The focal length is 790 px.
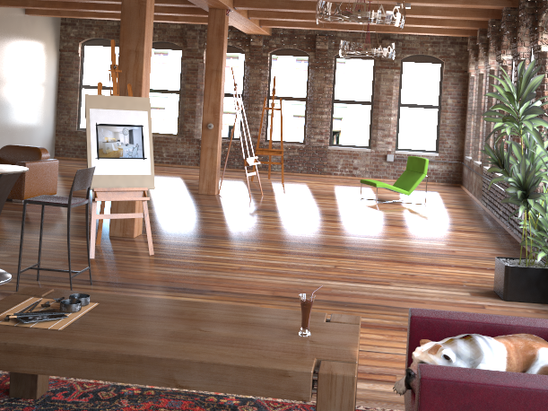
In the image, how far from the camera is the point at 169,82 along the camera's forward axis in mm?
18214

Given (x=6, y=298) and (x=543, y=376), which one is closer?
(x=543, y=376)

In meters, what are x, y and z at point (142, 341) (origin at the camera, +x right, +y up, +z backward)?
(-0.55, -0.57, -3.44)

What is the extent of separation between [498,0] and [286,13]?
175 inches

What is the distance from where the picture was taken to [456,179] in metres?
17.5

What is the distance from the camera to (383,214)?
12020 millimetres

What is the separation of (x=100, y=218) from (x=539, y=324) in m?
4.93

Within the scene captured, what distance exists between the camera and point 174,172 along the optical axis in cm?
1676

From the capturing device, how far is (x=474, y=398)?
9.90 ft

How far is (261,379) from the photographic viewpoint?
321 centimetres

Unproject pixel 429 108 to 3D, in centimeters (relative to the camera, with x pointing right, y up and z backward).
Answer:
(345, 216, -1749)

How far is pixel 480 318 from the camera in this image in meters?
3.94

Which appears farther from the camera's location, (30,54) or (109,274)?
(30,54)

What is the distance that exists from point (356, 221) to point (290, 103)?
23.6 feet

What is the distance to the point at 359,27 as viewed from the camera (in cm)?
740

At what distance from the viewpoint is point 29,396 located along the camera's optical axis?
4162 millimetres

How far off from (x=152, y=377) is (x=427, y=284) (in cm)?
454

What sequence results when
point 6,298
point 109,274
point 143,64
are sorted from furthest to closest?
1. point 143,64
2. point 109,274
3. point 6,298

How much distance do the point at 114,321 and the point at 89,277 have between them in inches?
132

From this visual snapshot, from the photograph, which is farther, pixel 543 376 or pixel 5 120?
pixel 5 120

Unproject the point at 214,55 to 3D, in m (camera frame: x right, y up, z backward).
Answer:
(-0.98, 2.48, -12.96)

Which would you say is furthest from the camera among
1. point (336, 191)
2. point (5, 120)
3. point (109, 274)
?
point (5, 120)

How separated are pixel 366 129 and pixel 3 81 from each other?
777 centimetres
